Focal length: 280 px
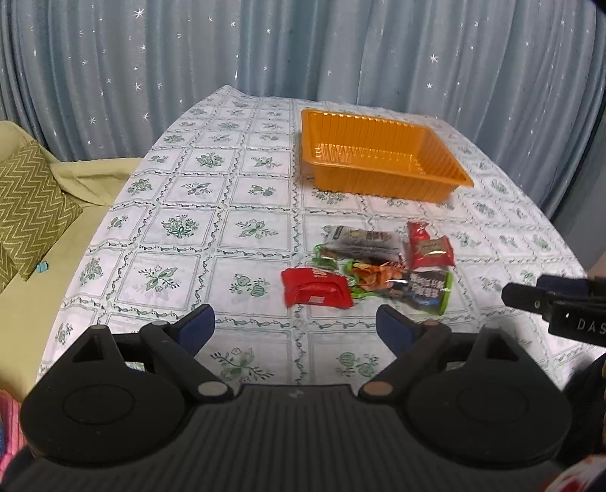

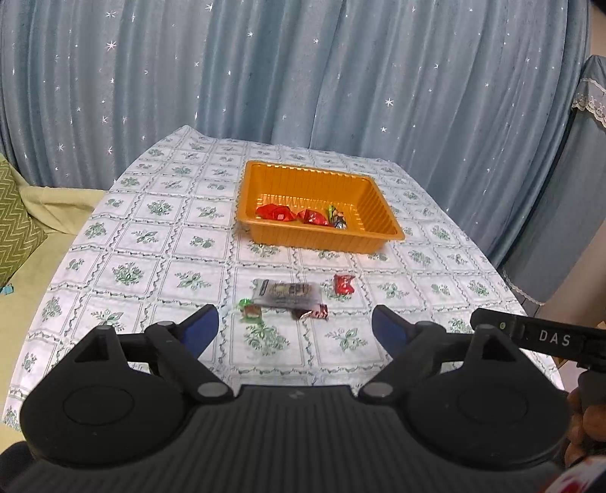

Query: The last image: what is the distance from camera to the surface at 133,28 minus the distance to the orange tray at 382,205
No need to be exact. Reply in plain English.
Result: About 78 mm further away.
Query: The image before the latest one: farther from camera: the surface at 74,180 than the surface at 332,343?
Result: Yes
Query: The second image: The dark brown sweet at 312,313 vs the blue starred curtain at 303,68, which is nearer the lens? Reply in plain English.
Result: The dark brown sweet, by the look of it.
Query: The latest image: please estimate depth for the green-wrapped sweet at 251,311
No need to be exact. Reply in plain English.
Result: The depth is 338 mm.
